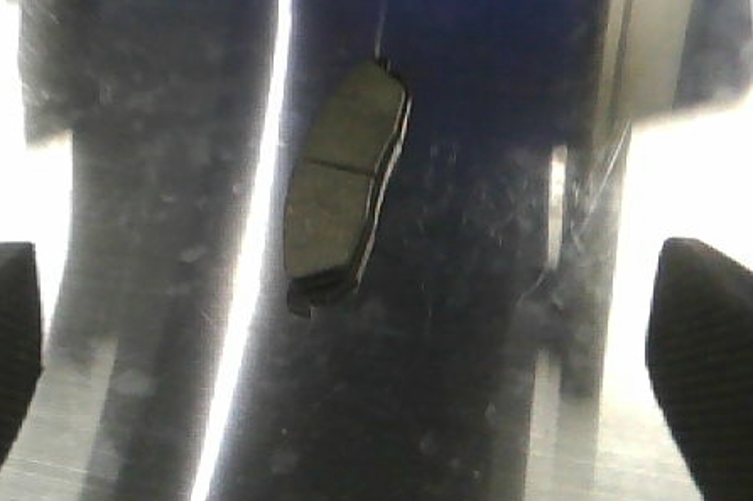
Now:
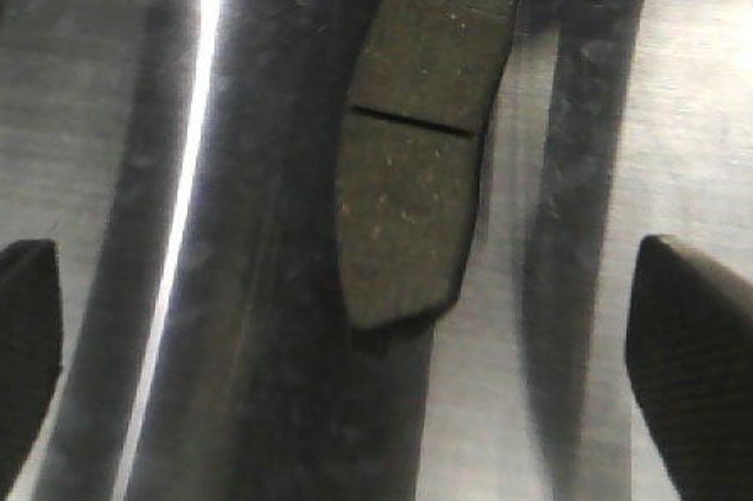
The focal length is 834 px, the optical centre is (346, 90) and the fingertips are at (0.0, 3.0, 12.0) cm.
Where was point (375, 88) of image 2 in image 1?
[315, 147]
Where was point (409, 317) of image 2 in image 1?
[323, 273]
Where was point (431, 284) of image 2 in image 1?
[338, 252]
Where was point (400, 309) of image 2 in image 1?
[318, 267]
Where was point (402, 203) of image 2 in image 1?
[325, 207]
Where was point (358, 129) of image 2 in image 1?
[303, 168]
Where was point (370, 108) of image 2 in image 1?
[311, 158]
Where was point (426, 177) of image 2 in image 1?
[340, 194]
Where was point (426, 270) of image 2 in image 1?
[336, 245]
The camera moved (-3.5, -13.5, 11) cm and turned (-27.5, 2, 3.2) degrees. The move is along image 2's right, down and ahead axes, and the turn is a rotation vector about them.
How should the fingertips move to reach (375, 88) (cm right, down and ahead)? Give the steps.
Match in image 1: (315, 147)
Lens distortion: small
With the camera's turn undone = (315, 147) rotated by (27.5, -2, -3.2) degrees = (273, -272)
Disparity in y = -272 - 88 = -360 px
Pixels from centre = -272 - 90 = -362 px
Depth = (focal length * move down - pixels from centre * move ahead) / disparity = (834 * (-13.5) - (-362) * 11) / (-360) = (-11259 - (-3982)) / (-360) = -7277 / (-360) = 20.2 cm
Right of the camera = (x - centre x) * depth / focal length = (375 - 346) * 20.2 / 834 = 0.7 cm
Down from the camera = (y - centre y) * depth / focal length = (88 - 90) * 20.2 / 834 = 0.0 cm
Offset = (right, down, depth) - fingertips = (0.7, 0.0, 20.2) - (0.0, 3.0, 12.0) = (0.7, -3.0, 8.2) cm
Between the fingers? no
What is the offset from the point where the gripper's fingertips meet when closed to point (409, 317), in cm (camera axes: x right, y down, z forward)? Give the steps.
Match in image 1: (323, 273)
Lens distortion: small
With the camera's turn undone = (323, 273) rotated by (27.5, -2, -3.2) degrees = (292, -133)
Disparity in y = -133 - 317 = -450 px
Pixels from centre = -133 - 90 = -223 px
Depth = (focal length * move down - pixels from centre * move ahead) / disparity = (834 * (-13.5) - (-223) * 11) / (-450) = (-11259 - (-2453)) / (-450) = -8806 / (-450) = 19.6 cm
Right of the camera = (x - centre x) * depth / focal length = (409 - 346) * 19.6 / 834 = 1.5 cm
Down from the camera = (y - centre y) * depth / focal length = (317 - 90) * 19.6 / 834 = 5.3 cm
Offset = (right, down, depth) - fingertips = (1.5, 5.3, 19.6) - (0.0, 3.0, 12.0) = (1.5, 2.3, 7.6) cm
Between the fingers? no
